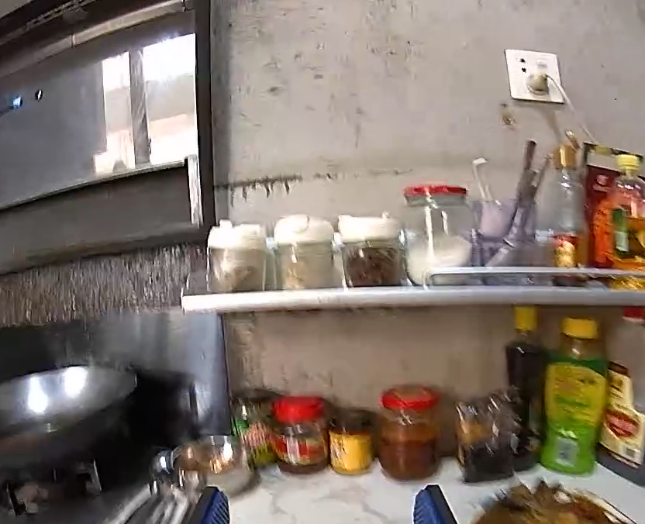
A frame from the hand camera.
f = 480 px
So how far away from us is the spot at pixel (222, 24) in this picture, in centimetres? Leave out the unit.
74.6
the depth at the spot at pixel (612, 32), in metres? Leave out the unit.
0.646
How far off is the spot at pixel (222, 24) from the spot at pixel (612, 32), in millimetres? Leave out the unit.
656
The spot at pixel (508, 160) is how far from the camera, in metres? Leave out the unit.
0.689
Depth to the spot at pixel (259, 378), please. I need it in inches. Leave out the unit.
30.1
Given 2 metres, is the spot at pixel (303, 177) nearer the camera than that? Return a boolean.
True
